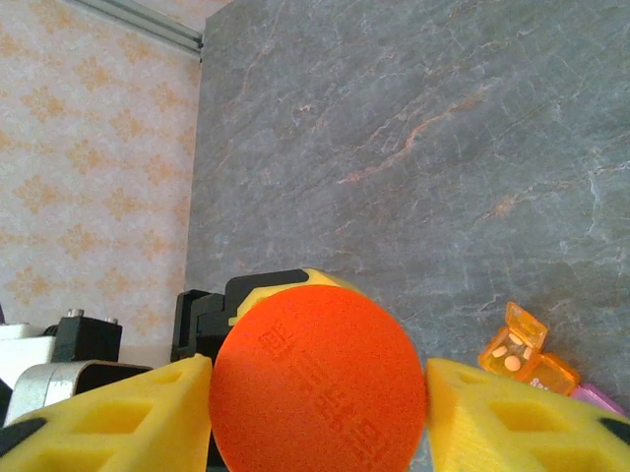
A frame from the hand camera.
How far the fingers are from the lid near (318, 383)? roughly 0.9 centimetres
